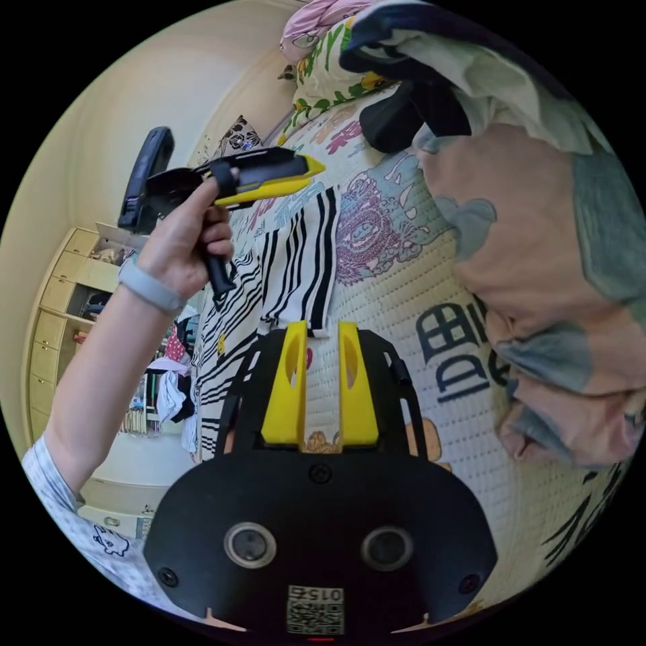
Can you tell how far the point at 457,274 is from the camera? about 0.135 m
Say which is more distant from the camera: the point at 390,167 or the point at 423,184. the point at 390,167
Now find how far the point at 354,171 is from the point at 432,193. about 0.191 m
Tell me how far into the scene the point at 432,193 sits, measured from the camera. about 0.140 m
